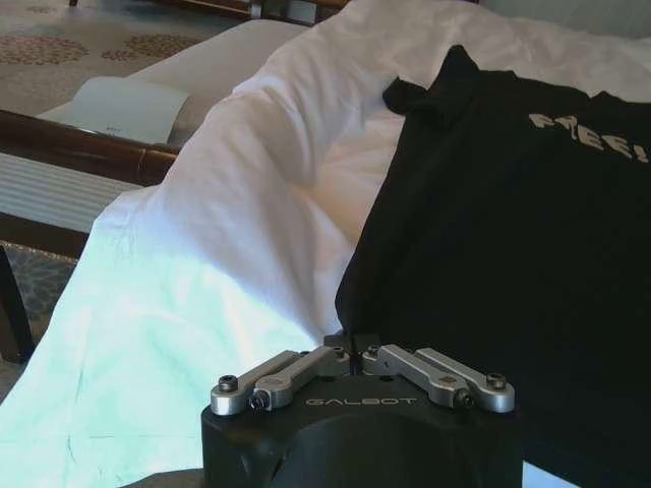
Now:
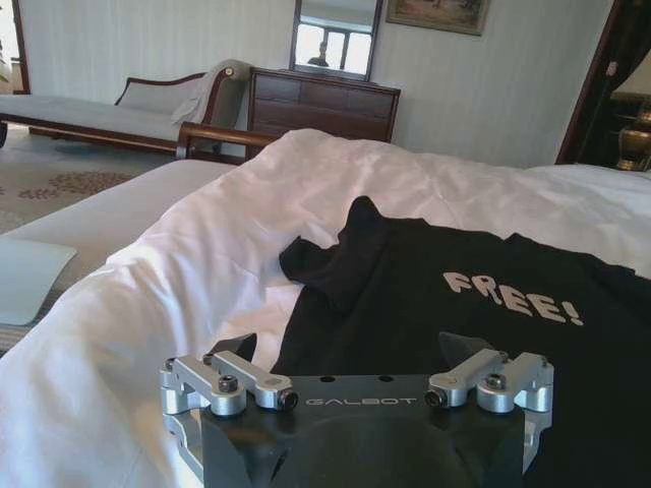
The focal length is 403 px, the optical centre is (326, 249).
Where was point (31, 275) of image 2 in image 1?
[157, 111]
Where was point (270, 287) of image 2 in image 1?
[368, 120]
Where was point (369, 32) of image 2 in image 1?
out of view
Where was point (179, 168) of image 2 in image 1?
[257, 26]
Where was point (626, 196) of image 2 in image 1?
out of view
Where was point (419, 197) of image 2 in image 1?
[508, 59]
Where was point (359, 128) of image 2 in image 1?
out of view
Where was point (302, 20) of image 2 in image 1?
out of view
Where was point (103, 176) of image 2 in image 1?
[174, 39]
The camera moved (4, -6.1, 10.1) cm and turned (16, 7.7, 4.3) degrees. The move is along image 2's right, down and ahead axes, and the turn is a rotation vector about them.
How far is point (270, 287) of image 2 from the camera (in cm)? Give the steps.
Match in image 1: (368, 120)
Lens distortion: small
Corrected for the turn = (368, 120) rotated by (-16, -7.7, -4.3) degrees = (308, 236)
Disparity in y = 236 - 287 = -51 px
Pixels from centre = 236 - 249 = -13 px
Depth = (focal length · move down - pixels from centre · move ahead) / disparity = (403 · (-6.1) - (-13) · 10.1) / (-51) = (-2458.3 - (-131.3)) / (-51) = -2327 / (-51) = 45.6 cm
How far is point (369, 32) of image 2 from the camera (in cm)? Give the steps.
Match in image 1: out of view, so can't triangulate
Depth by eye ≈ 329.8 cm
